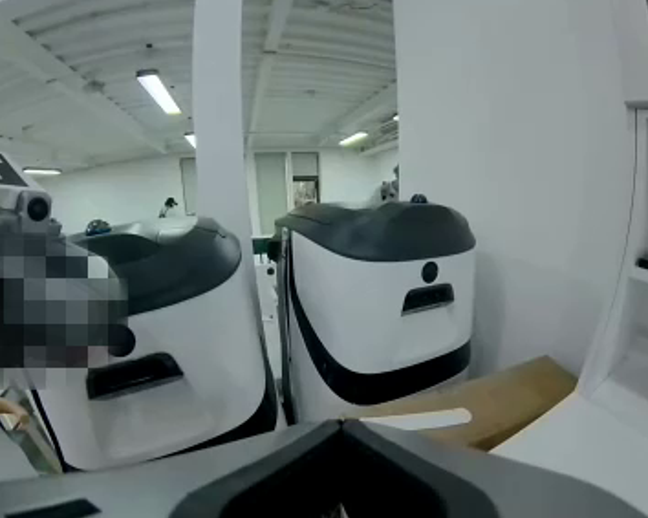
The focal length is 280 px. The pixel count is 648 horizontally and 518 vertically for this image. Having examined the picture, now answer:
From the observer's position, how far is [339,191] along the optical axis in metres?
4.41

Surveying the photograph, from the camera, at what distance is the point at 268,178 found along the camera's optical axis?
4201mm

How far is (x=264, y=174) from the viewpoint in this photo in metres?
4.18

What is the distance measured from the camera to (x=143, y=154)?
12.436ft

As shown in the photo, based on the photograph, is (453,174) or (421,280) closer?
(421,280)

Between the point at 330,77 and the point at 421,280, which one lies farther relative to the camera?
the point at 330,77

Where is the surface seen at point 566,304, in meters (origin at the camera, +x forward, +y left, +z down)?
(0.597, -0.666, 0.110)

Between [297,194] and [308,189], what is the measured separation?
0.19 metres

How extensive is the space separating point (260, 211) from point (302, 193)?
2.286 feet

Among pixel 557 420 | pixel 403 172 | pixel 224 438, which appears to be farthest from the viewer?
pixel 403 172

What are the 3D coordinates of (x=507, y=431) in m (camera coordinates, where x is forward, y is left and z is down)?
(0.418, -0.365, 0.337)

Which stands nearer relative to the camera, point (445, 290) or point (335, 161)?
point (445, 290)

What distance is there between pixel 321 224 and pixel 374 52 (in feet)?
8.34

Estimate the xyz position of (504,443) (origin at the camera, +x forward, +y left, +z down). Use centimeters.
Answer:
(30.7, -26.7, 27.0)

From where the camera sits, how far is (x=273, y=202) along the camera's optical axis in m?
4.24

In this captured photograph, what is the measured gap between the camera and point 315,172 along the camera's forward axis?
4.28m

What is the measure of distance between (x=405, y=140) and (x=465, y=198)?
545 mm

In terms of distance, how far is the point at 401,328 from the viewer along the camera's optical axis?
655 millimetres

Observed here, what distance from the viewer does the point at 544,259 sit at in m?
0.67

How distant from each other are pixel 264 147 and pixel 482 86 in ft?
12.36

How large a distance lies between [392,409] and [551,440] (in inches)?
11.93

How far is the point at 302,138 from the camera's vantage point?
417.6cm

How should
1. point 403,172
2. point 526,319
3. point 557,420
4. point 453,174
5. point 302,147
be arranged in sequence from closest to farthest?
point 557,420
point 526,319
point 453,174
point 403,172
point 302,147
